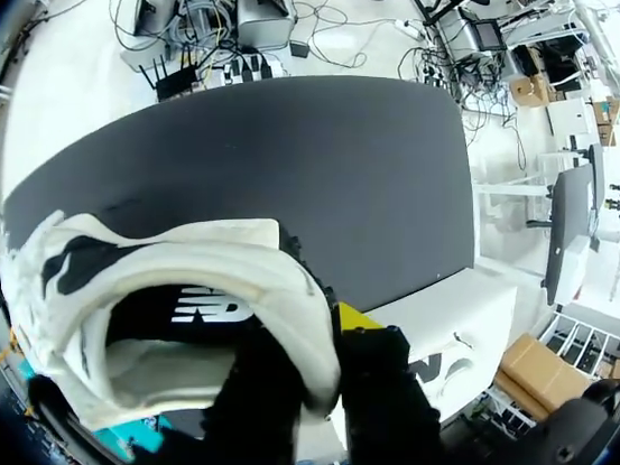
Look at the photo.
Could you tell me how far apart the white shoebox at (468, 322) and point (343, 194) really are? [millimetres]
Straight-line distance, the white shoebox at (468, 322) to point (343, 194): 280 mm.
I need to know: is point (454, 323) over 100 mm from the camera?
Yep
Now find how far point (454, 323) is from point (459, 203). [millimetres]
The vector from point (459, 203) to point (454, 323) has a length of 242 mm.
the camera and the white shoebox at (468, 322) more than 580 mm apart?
Nope
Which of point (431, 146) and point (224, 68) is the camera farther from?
Out of point (431, 146) and point (224, 68), the one further from the camera is point (224, 68).
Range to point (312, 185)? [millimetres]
In this image, the depth of point (312, 185) is roughly 338 mm.
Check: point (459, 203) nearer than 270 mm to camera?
Nope
